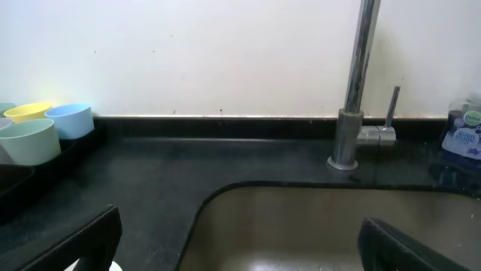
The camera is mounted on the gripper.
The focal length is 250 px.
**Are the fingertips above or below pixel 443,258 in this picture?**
The fingertips appear above pixel 443,258 in the picture.

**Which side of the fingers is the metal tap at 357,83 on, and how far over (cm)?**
Something like 13.7 cm right.

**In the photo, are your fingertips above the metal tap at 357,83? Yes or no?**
No.

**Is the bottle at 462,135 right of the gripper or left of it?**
Right, I think.

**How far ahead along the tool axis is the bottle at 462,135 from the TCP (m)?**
About 0.248 m.

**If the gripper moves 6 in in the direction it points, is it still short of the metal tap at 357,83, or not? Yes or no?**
Yes

